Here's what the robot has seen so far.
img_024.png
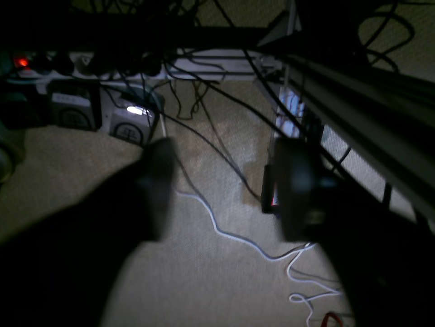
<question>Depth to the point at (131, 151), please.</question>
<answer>Roughly 615 millimeters</answer>
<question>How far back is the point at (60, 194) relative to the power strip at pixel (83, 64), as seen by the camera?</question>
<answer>Roughly 258 millimeters</answer>
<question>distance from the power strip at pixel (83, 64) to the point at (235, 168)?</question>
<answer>Roughly 408 millimeters</answer>
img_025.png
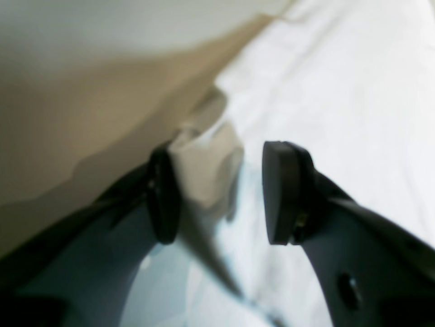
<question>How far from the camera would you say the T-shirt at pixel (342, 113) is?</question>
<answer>Roughly 193 millimeters</answer>
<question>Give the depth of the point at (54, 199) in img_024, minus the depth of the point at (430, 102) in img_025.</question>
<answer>426 millimeters</answer>
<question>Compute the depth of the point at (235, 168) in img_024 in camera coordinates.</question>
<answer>Roughly 665 millimeters</answer>
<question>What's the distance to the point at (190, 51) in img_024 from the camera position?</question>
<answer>Roughly 422 millimeters</answer>
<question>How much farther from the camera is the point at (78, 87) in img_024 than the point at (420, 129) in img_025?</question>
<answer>254 millimeters</answer>
